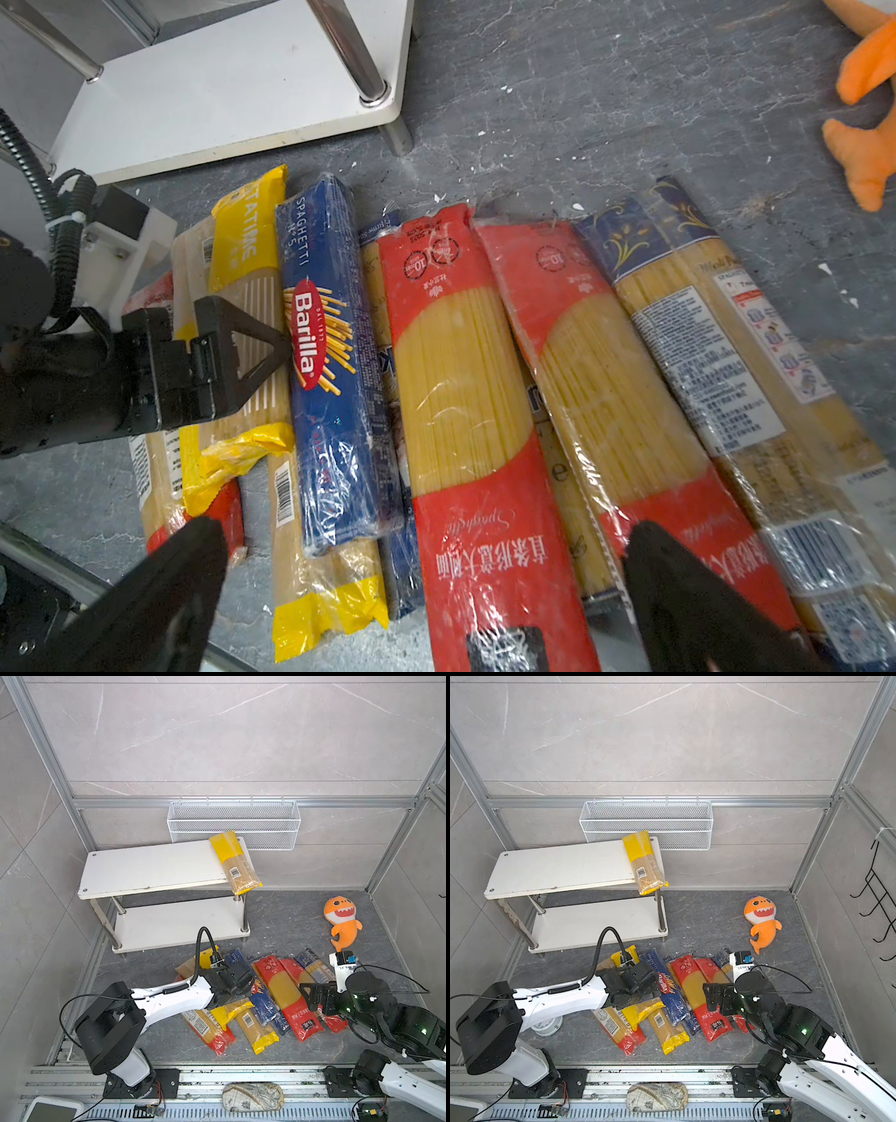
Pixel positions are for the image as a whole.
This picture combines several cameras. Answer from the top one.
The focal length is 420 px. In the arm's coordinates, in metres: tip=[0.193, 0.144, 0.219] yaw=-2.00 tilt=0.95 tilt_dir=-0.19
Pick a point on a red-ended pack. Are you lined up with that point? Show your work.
Red-ended pack: at (466, 377)
Where the gripper would land if lowered straight down: (509, 518)
Gap right in the image ≈ -0.021 m
Gap up in the image ≈ 0.074 m
Image right, in the arm's axes = (cos(yaw), sin(yaw)) = (cos(-2.00), sin(-2.00)) = (-0.416, -0.909)
Image up, in the arm's axes = (-sin(yaw), cos(yaw)) = (0.909, -0.416)
Move = gap right · image right + gap up · image up = -0.021 · (-0.416, -0.909) + 0.074 · (0.909, -0.416) = (0.076, -0.012) m
New position = tip + move = (0.193, 0.144) + (0.076, -0.012) = (0.269, 0.132) m
Length of the move = √(0.076² + (-0.012)²) = 0.077 m
Lined up (within 0.02 m)? 0.077 ≥ 0.02, so no
